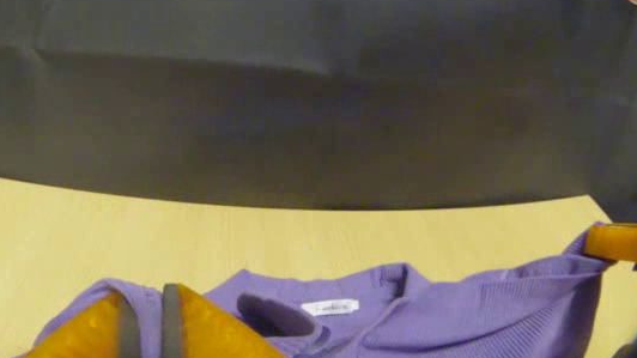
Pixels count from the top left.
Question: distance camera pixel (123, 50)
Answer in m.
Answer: 0.321 m

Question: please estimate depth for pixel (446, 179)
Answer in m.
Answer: 0.515 m

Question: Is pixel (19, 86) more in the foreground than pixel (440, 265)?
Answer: yep

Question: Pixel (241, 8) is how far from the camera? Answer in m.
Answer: 0.323 m

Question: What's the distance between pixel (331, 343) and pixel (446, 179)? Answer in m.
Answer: 0.306 m

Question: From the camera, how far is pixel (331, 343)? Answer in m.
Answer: 0.295 m

